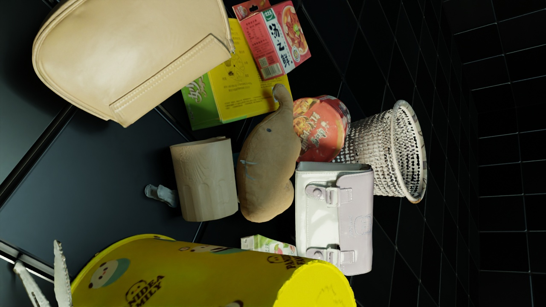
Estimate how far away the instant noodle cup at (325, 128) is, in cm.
79.5
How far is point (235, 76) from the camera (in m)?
0.61
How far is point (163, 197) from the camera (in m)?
0.52
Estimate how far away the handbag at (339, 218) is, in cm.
73.1
